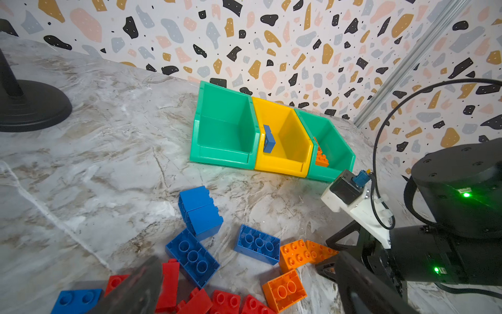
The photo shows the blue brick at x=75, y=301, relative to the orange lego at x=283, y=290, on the left.
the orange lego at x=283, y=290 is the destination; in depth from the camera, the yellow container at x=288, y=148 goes closer
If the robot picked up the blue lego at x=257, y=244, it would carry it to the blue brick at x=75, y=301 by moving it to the left in the frame.
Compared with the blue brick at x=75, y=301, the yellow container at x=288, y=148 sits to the right in the photo.
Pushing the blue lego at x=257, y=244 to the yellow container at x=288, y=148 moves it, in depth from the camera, farther
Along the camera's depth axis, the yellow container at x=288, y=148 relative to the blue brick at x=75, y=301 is farther.
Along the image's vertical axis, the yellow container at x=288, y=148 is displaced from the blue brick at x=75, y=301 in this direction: up.
